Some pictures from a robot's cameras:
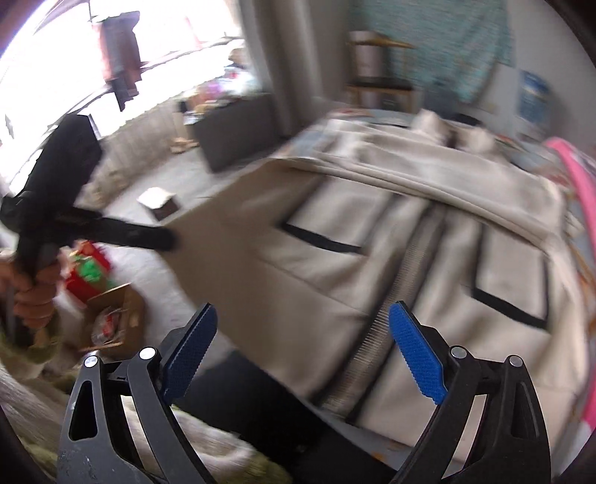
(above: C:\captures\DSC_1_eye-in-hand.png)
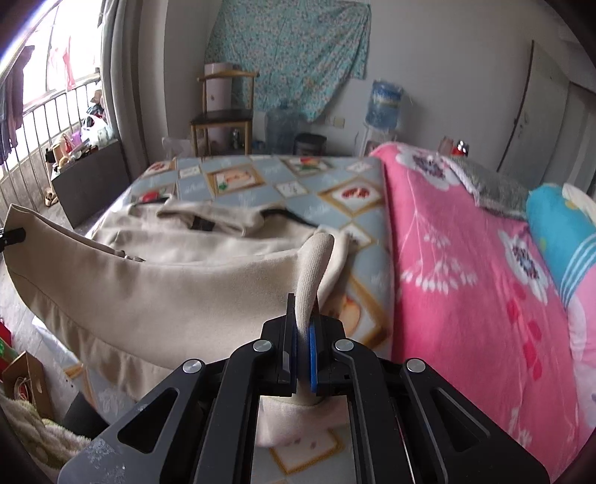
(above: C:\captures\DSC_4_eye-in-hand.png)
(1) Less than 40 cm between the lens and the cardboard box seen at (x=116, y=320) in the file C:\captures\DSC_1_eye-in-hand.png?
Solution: no
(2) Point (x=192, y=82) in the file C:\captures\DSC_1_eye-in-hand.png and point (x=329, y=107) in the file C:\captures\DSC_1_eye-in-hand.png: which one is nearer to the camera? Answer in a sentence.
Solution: Between point (x=192, y=82) in the file C:\captures\DSC_1_eye-in-hand.png and point (x=329, y=107) in the file C:\captures\DSC_1_eye-in-hand.png, the one closer to the camera is point (x=329, y=107) in the file C:\captures\DSC_1_eye-in-hand.png.
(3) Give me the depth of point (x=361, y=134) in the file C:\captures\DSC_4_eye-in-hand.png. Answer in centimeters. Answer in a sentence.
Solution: The scene depth at point (x=361, y=134) in the file C:\captures\DSC_4_eye-in-hand.png is 174.9 cm.
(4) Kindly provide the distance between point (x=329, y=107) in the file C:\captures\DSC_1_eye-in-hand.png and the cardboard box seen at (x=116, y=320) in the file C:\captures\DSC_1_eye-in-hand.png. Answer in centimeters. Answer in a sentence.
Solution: Going straight from point (x=329, y=107) in the file C:\captures\DSC_1_eye-in-hand.png to the cardboard box seen at (x=116, y=320) in the file C:\captures\DSC_1_eye-in-hand.png covers 180.8 cm.
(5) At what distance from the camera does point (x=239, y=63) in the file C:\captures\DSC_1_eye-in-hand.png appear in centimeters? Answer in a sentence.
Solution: Point (x=239, y=63) in the file C:\captures\DSC_1_eye-in-hand.png sits 143.9 cm from the camera.
